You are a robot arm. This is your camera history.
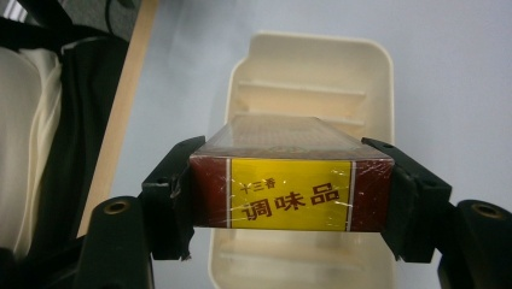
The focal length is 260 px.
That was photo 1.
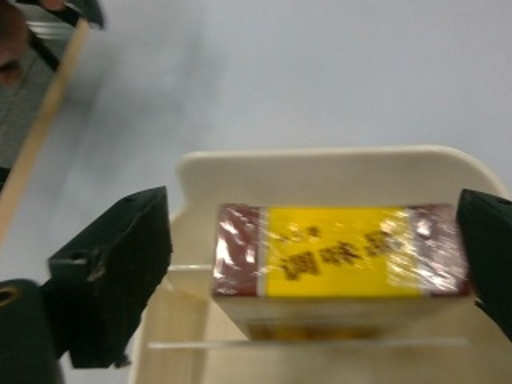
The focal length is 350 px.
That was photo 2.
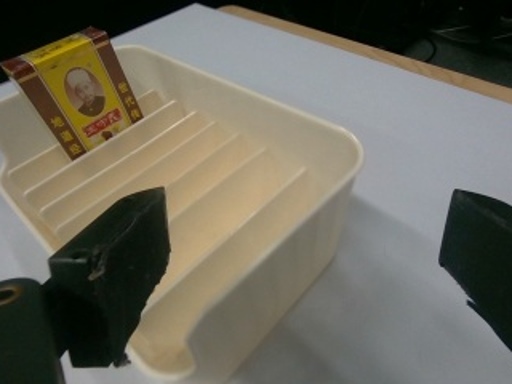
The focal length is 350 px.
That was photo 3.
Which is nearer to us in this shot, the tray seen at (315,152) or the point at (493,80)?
The tray seen at (315,152)
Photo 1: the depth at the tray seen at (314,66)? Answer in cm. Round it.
26 cm
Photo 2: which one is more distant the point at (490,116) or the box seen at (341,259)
The point at (490,116)
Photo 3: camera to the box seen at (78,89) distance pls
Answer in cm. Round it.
22 cm
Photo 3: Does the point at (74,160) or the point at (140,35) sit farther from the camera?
The point at (140,35)
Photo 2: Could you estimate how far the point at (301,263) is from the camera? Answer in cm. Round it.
8 cm
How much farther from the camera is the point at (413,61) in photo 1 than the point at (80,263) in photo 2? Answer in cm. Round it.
26 cm
